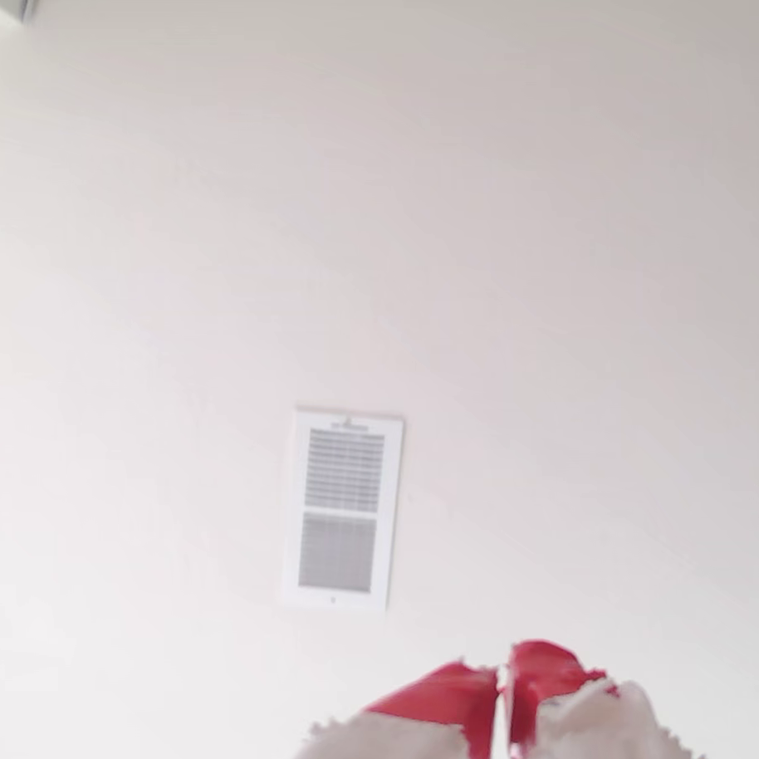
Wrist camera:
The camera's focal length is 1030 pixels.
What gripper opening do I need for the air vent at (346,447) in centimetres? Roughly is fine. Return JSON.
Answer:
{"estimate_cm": 11}
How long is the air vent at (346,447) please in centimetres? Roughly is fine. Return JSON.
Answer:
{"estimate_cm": 20}
